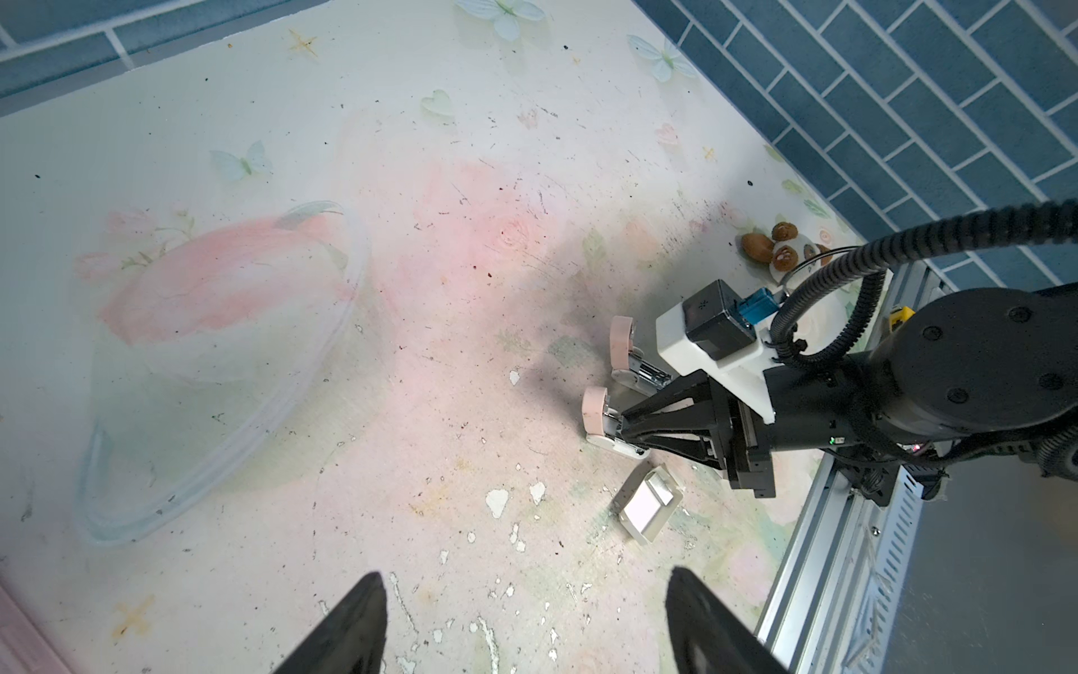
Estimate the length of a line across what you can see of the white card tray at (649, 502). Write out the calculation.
Real size ≈ 3.8 cm
Opposite edges: (635, 492), (669, 516)
Size in pixels = sqrt((669 - 635)^2 + (516 - 492)^2) = 42 px
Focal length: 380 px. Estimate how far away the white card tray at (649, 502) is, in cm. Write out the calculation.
Distance = focal length * real size / size in pixels = 380 * 3.8 / 42 = 34.4 cm
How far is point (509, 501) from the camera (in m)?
0.309
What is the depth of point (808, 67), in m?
0.536
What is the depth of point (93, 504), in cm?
23.7
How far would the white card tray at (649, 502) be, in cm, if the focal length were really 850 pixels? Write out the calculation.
Distance = focal length * real size / size in pixels = 850 * 3.8 / 42 = 76.9 cm
